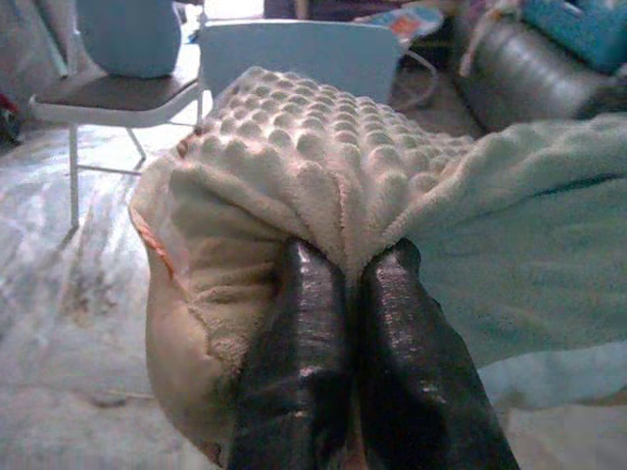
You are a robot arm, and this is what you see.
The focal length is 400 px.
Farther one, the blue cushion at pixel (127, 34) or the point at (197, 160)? the blue cushion at pixel (127, 34)
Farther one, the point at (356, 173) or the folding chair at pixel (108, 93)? the folding chair at pixel (108, 93)
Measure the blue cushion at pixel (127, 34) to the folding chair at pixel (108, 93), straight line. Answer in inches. 6.4 inches
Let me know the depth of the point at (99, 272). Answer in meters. 1.072 meters
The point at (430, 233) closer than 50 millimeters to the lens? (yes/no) no
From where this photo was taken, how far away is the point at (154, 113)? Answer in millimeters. 923 millimeters
